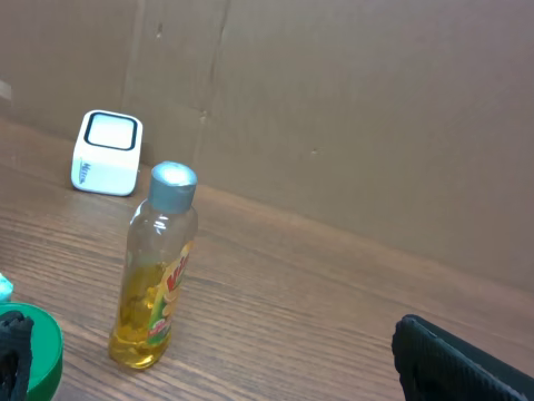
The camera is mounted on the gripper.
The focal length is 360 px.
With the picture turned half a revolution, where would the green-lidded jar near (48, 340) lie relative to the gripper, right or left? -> Right.
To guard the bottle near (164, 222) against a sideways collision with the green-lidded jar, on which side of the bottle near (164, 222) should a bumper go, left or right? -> Left.
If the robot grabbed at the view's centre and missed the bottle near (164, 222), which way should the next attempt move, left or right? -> Left.
